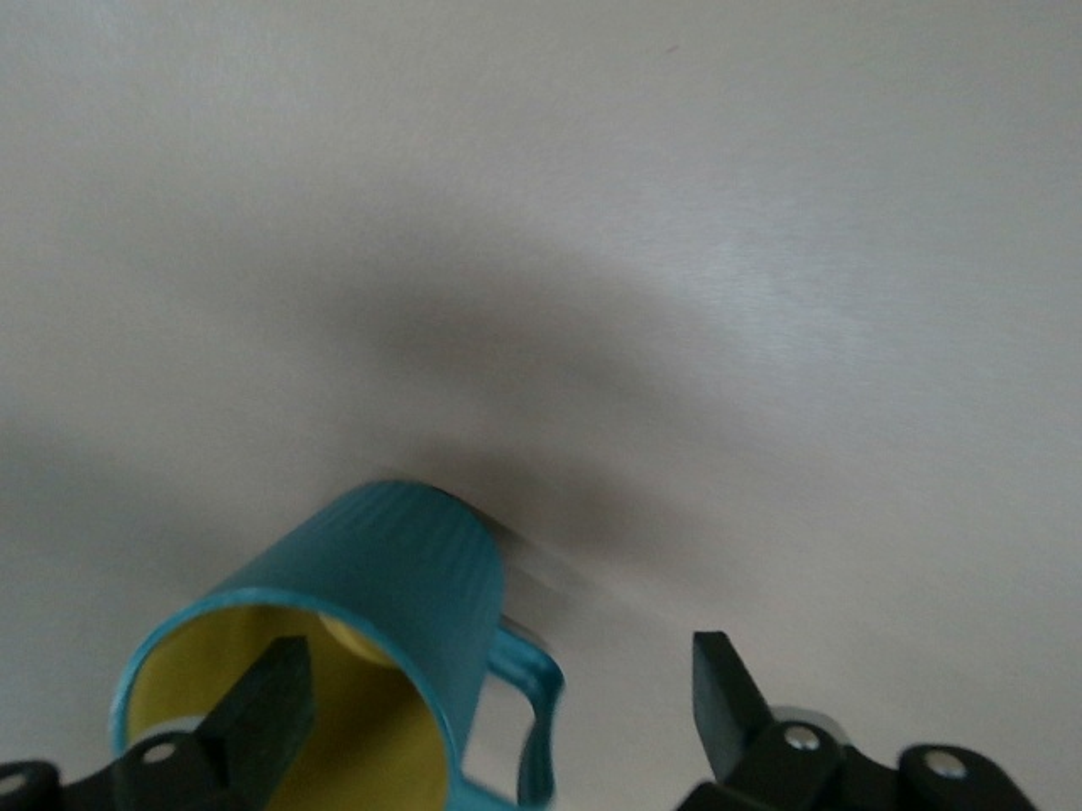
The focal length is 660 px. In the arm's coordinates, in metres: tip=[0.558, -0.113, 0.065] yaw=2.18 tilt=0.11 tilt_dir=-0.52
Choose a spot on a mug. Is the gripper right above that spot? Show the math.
Mug: pixel (389, 578)
Going straight down, the gripper lands at: (531, 548)
Offset right in the image ≈ -0.030 m
Offset up in the image ≈ 0.015 m (as if seen from straight overhead; perspective puts the point's pixel below the landing spot)
Image right, in the arm's axes = (cos(yaw), sin(yaw)) = (cos(2.18), sin(2.18)) = (-0.572, 0.820)
Image up, in the arm's axes = (-sin(yaw), cos(yaw)) = (-0.820, -0.572)
Move = offset right × image right + offset up × image up = -0.030 × (-0.572, 0.820) + 0.015 × (-0.820, -0.572) = (0.005, -0.033) m
Goal = tip + move = (0.558, -0.113) + (0.005, -0.033) = (0.563, -0.146) m
Distance to move = √(0.005² + (-0.033)²) = 0.033 m
Lined up (within 0.02 m)? 0.033 ≥ 0.02, so no
